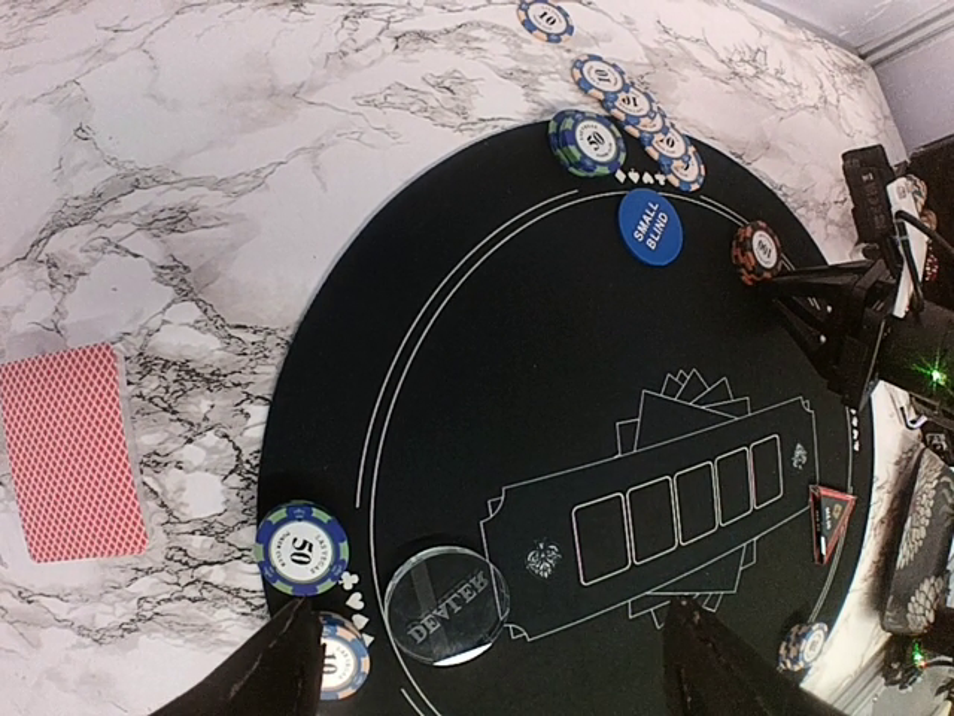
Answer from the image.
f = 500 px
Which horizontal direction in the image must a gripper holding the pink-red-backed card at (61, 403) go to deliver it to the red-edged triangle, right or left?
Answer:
right
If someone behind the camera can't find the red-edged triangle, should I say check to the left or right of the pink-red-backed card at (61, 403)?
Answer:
right
